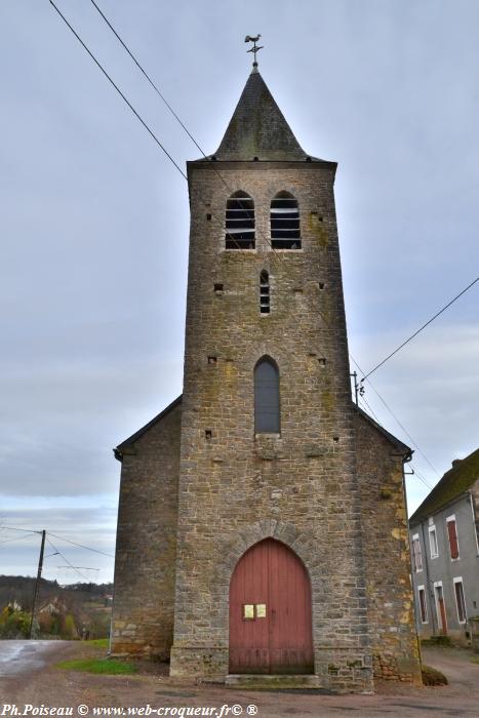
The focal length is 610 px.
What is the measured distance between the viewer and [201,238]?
1634 centimetres

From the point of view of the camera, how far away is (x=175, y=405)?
1633 cm

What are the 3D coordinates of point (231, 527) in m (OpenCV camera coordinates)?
(-0.18, 3.67, 13.24)

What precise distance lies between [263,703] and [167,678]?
9.10 ft

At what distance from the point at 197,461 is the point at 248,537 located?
2034mm

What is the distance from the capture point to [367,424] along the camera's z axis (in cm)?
1606

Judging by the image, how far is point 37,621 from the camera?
132 feet

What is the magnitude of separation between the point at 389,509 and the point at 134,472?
6506 millimetres

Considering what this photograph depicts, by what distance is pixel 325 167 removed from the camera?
17.3 m

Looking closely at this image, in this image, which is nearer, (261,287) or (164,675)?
(164,675)

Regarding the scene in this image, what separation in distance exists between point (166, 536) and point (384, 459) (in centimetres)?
587

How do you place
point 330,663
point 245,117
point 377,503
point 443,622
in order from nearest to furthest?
point 330,663 → point 377,503 → point 245,117 → point 443,622

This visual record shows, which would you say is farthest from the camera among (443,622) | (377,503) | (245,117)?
(443,622)

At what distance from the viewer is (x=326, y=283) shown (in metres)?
15.8

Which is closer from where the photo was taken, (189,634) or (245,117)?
(189,634)

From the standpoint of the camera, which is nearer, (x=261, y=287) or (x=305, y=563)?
(x=305, y=563)

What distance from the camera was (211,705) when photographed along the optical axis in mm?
9328

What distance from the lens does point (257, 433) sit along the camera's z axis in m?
14.1

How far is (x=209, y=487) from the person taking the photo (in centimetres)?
1357

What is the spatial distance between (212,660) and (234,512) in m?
2.94

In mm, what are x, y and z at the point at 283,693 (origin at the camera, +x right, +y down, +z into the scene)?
(806, 6120, 11141)

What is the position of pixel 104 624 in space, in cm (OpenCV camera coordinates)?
(-1040, 2037, 4684)

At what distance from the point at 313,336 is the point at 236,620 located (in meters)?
6.75
